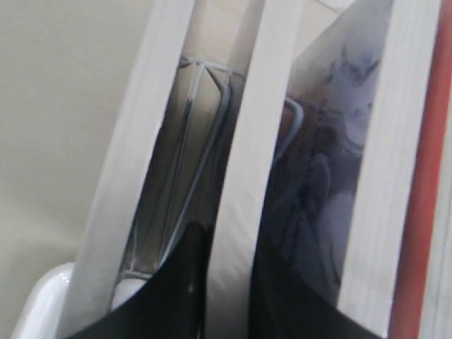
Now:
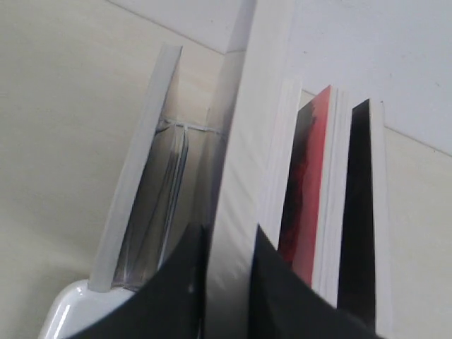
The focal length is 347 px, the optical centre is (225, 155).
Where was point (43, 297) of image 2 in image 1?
[18, 283]
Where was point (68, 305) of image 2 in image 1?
[51, 295]
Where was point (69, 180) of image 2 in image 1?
[49, 132]
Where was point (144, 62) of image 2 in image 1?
out of view
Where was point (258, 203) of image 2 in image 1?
moved
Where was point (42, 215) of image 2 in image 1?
[13, 178]
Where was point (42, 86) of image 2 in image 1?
out of view
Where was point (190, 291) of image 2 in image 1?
on the gripper
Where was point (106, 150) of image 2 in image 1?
[98, 94]
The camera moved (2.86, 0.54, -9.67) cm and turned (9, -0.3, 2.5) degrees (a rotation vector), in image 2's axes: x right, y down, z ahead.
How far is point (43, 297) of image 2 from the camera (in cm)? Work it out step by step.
Match in image 1: (18, 283)
Lens distortion: small
Without the rotation = (18, 283) rotated by (-9, 0.3, -2.5) degrees = (12, 359)
Disparity in y = 359 - 297 = 62 px
Pixels from centre = 359 - 155 = 204 px
Depth = (focal length * move down - pixels from centre * move ahead) / disparity = (347 * 0.54 - 204 * (-9.67)) / 62 = (187.38 - (-1972.68)) / 62 = 2160.06 / 62 = 34.8 cm
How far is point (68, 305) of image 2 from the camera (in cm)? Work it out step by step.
Match in image 1: (51, 295)
Lens distortion: small
Without the rotation = (51, 295) rotated by (-9, 0.3, -2.5) degrees = (47, 371)
Disparity in y = 371 - 305 = 66 px
Pixels from centre = 371 - 155 = 216 px
Depth = (focal length * move down - pixels from centre * move ahead) / disparity = (347 * 0.54 - 216 * (-9.67)) / 66 = (187.38 - (-2088.72)) / 66 = 2276.1 / 66 = 34.5 cm
